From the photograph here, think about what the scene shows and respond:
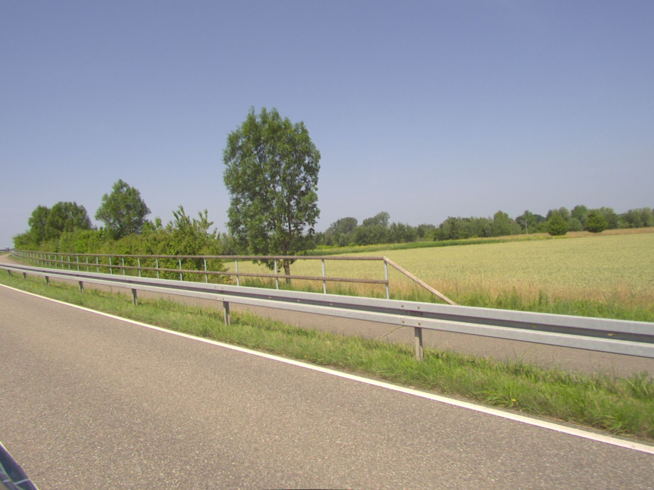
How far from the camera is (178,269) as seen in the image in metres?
16.4

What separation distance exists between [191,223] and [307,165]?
7.37 m

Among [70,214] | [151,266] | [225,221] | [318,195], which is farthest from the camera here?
[70,214]

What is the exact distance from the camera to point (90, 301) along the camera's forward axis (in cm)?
1037

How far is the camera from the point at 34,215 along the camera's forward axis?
1782 inches

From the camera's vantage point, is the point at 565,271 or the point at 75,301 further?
the point at 565,271

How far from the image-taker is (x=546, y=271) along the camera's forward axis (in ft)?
72.1

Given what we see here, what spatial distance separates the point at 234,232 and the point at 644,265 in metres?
20.8

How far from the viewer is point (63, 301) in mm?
10720

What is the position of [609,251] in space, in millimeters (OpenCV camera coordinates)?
(20507, 485, 30456)

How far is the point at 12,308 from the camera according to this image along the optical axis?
961 cm

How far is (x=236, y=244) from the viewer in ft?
50.8

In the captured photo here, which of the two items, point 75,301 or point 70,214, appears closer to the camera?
point 75,301

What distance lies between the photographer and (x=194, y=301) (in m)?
11.8

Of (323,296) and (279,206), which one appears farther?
(279,206)

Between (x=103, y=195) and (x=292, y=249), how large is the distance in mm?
16386

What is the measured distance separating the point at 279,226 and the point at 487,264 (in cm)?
1809

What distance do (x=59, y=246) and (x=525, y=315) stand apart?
35.5 meters

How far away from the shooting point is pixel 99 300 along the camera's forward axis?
1019cm

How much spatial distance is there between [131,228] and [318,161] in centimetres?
1616

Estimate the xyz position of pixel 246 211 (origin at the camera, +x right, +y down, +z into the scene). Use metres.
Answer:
(-2.77, -1.11, 13.92)

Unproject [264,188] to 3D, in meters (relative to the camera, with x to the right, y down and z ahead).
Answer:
(-2.15, -1.88, 13.93)

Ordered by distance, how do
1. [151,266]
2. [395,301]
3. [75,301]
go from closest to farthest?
[395,301] < [75,301] < [151,266]
